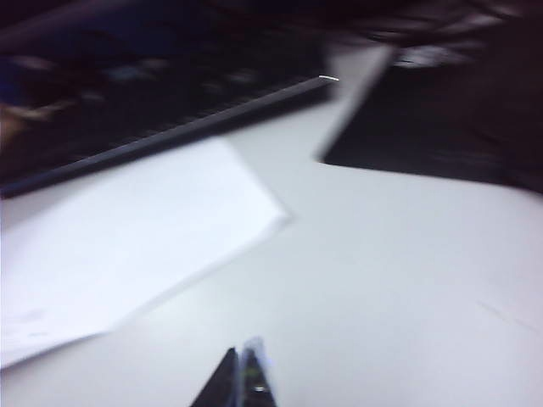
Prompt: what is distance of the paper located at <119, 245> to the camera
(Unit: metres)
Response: About 0.342 metres.

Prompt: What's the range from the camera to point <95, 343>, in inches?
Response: Looks like 10.6 inches.

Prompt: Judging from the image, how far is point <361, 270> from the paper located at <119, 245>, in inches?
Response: That's roughly 8.6 inches.

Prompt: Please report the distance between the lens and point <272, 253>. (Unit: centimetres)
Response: It's roughly 27.2 centimetres from the lens.

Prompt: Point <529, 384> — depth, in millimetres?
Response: Roughly 167 millimetres.

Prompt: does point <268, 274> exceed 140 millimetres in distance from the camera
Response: yes

